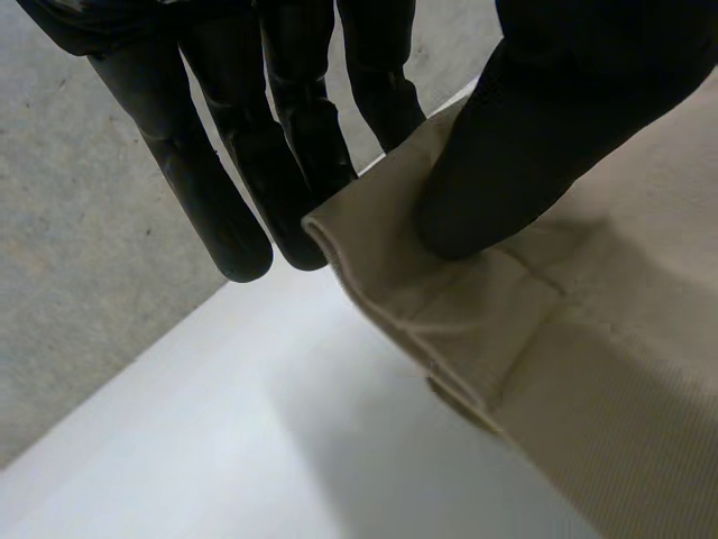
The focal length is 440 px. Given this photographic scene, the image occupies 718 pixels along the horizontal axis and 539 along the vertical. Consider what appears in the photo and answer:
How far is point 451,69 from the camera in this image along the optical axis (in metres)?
0.625

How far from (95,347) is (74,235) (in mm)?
126

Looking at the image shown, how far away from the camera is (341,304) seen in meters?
0.344

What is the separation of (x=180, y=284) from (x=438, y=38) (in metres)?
0.475

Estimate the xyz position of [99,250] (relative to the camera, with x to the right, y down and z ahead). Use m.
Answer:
(-0.282, -0.024, 0.472)

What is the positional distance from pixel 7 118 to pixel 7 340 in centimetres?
22.2

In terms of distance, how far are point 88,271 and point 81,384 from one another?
0.128 m

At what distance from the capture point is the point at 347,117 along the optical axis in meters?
0.570

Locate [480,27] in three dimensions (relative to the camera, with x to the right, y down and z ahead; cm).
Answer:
(17.5, -35.7, 63.6)

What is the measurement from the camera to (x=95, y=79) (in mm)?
446

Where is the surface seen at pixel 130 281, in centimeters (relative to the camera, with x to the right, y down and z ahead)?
(-25.7, 0.9, 49.1)

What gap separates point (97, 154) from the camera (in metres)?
0.457

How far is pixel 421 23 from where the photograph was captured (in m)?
0.593

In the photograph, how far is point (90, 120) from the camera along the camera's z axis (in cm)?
44.9

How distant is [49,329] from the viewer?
1.526 ft

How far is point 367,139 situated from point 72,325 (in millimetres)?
414

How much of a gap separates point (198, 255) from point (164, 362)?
0.443 ft

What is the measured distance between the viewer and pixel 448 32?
614 millimetres
